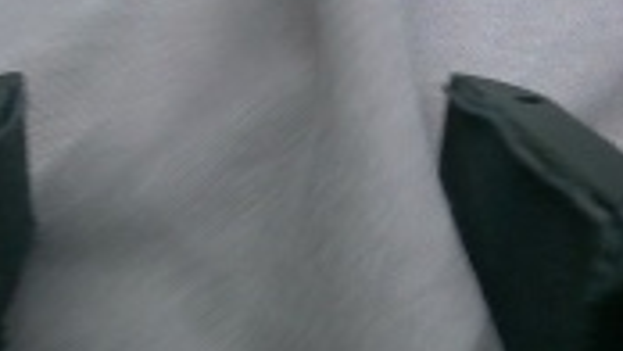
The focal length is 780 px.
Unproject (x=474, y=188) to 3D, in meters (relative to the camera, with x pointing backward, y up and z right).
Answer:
(-0.106, -0.002, 0.021)

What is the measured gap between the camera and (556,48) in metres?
0.154

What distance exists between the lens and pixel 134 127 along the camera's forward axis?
0.141m

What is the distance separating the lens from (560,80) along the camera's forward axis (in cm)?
14.9

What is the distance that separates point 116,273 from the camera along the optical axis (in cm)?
12.2

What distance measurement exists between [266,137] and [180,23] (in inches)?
1.41

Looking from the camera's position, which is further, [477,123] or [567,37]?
[567,37]

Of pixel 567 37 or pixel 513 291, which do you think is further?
pixel 567 37

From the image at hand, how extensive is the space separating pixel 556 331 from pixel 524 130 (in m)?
0.024

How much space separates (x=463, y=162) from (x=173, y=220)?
4.8 centimetres

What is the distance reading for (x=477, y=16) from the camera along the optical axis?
0.158m

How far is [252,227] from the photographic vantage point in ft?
0.420

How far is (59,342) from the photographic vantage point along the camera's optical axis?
11.4 centimetres

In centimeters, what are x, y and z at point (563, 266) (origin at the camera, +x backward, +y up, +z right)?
(-8.9, -1.0, 2.6)

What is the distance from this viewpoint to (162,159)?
141 mm

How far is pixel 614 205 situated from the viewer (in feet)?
0.273

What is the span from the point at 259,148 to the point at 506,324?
0.053 meters

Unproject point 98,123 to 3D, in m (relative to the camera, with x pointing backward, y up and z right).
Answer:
(-0.139, 0.010, -0.039)
